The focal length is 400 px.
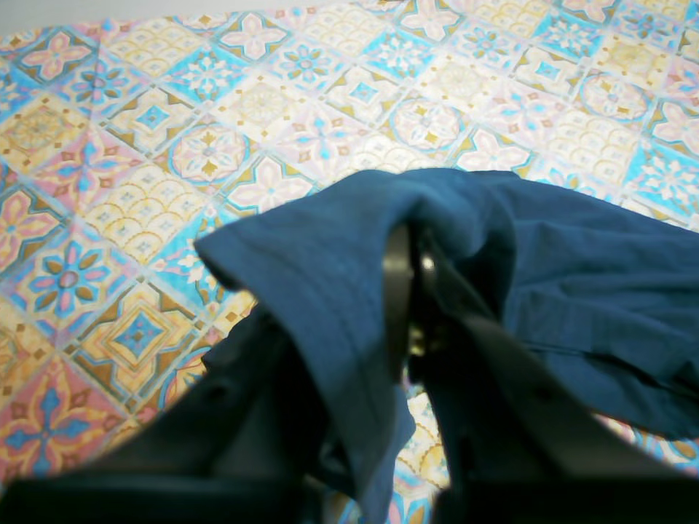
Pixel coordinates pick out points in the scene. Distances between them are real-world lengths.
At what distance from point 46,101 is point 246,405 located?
1.941 feet

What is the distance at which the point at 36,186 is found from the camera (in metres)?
0.439

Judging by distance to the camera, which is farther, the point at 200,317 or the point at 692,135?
the point at 692,135

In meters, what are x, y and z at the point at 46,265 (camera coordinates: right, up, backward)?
(-0.279, -0.003, -0.393)

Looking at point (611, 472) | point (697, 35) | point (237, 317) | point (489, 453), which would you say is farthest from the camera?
point (697, 35)

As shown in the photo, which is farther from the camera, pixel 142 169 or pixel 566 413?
pixel 142 169

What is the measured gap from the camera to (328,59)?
516 mm

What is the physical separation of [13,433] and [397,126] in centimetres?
44.6

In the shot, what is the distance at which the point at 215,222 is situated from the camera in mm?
403

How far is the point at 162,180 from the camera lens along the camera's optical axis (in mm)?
433

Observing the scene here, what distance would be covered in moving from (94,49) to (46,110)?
0.112 m

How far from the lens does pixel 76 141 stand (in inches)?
18.35

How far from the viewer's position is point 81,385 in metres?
0.336

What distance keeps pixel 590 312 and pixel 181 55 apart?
559 millimetres

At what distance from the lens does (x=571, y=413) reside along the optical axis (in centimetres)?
5.7

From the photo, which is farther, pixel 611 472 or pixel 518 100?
pixel 518 100

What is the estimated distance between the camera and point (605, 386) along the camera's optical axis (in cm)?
28.1

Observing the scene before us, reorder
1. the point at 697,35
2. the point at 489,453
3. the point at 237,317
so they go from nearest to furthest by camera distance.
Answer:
the point at 489,453
the point at 237,317
the point at 697,35

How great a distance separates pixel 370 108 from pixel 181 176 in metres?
0.223

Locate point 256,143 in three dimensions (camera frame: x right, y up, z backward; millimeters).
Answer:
(-101, 131, -451)

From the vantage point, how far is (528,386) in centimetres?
6.3

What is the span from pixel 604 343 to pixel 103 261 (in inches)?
17.41

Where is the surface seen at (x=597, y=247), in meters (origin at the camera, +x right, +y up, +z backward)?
(0.219, 0.013, -0.329)
